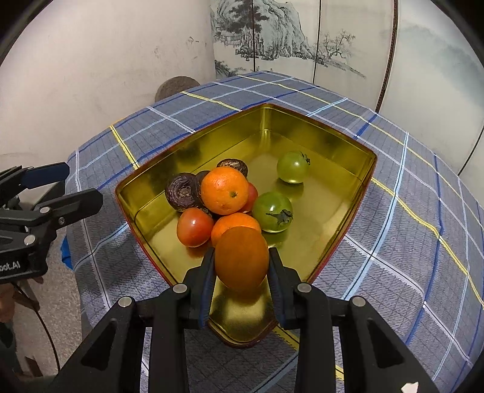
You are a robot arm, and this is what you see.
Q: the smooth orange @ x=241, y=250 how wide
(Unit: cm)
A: 3.1 centimetres.
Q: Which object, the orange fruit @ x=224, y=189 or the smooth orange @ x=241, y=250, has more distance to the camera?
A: The orange fruit.
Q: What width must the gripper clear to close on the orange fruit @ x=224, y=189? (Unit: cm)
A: 3.6 centimetres.
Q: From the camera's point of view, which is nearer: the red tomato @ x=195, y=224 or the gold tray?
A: The red tomato.
